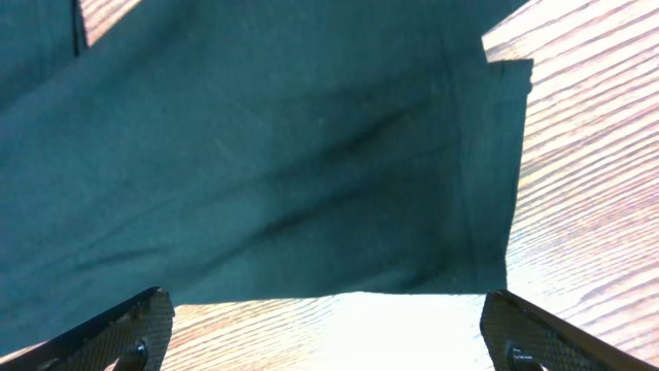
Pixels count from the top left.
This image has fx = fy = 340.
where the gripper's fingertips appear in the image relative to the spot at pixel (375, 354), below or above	above
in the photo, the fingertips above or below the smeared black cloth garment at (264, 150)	below
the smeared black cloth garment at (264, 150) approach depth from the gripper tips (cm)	12.4
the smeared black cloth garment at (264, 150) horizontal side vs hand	left
